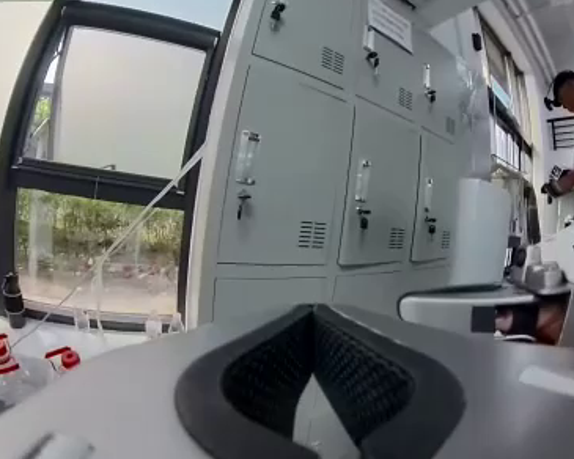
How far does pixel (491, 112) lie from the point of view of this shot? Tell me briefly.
The range from the camera to pixel (491, 112) is 240.3 centimeters.
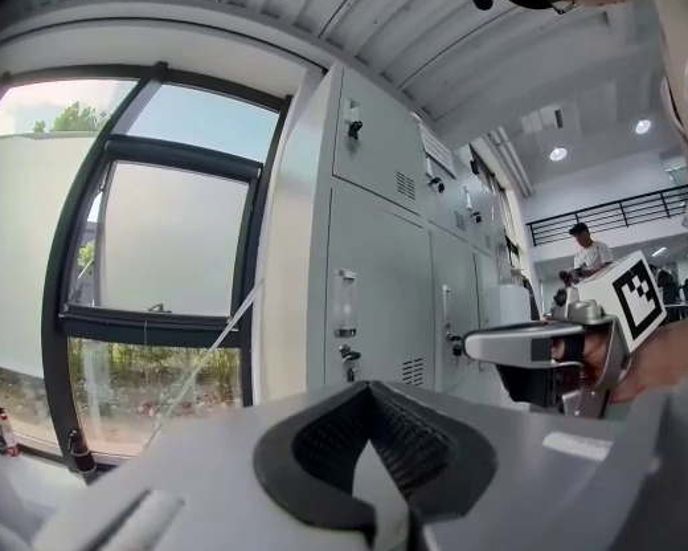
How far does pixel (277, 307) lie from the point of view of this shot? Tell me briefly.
The range from the camera to pixel (277, 307) is 43.4 centimeters.
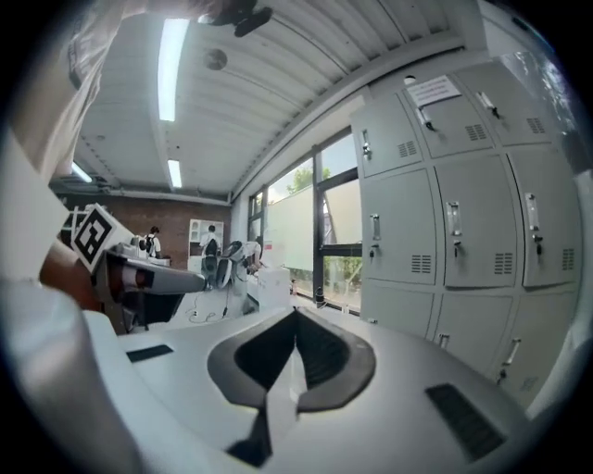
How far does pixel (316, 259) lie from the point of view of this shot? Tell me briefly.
The range from the camera to pixel (316, 259) is 174.7 centimeters.
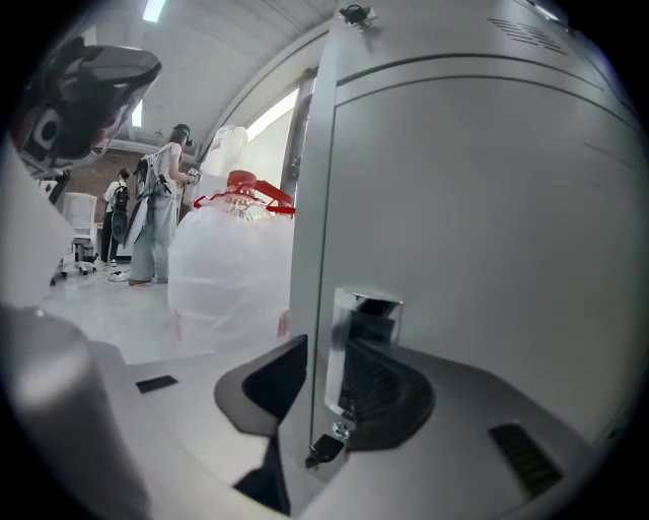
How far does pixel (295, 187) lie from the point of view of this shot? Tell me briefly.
The range from the camera to pixel (295, 187) is 125.1 centimeters.
